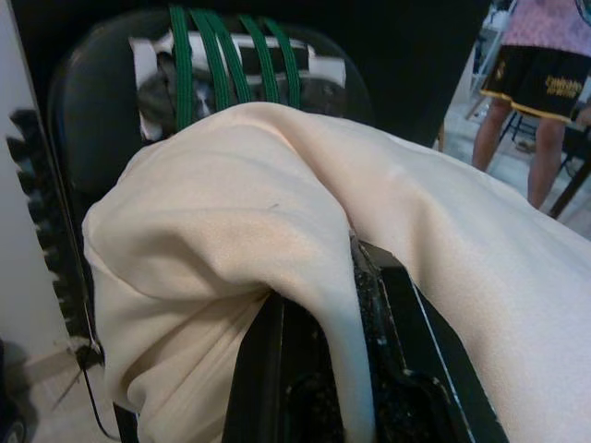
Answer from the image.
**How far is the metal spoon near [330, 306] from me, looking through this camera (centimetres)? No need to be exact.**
not in view

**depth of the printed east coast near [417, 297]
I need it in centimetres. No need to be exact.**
can't see any printed east coast

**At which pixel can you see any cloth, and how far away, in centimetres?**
[231, 240], 7cm

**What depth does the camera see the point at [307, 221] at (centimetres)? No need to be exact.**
~7cm

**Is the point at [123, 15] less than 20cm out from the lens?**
no

